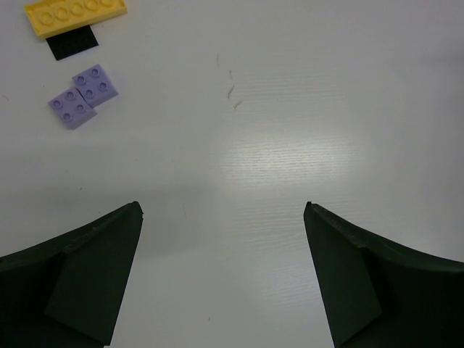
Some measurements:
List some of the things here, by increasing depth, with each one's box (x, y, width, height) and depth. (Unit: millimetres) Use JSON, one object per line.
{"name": "purple toy brick", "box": [49, 87, 48, 42], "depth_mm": 293}
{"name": "purple toy brick", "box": [72, 65, 46, 42], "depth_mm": 296}
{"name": "black square piece", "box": [46, 25, 53, 36], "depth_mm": 305}

